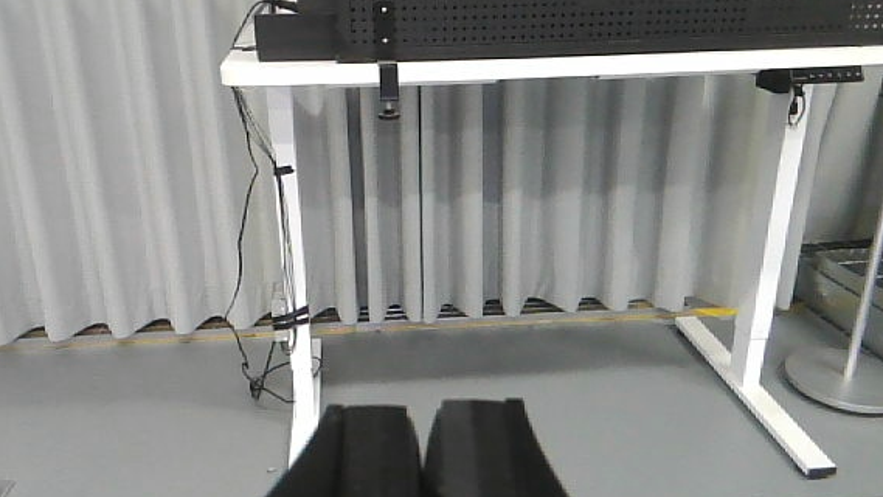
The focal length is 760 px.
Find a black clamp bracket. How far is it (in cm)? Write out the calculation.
Position in the image: (384, 20)
Edge pixels: (382, 0), (390, 118)
Apparent span = sqrt((390 - 382)^2 + (118 - 0)^2) = 118 px
Actual span: about 17.6 cm
Depth = focal length * actual span / apparent span = 760 * 17.6 / 118 = 113.4 cm
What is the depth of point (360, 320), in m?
2.151
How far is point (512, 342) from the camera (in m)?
2.084
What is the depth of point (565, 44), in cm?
122.4
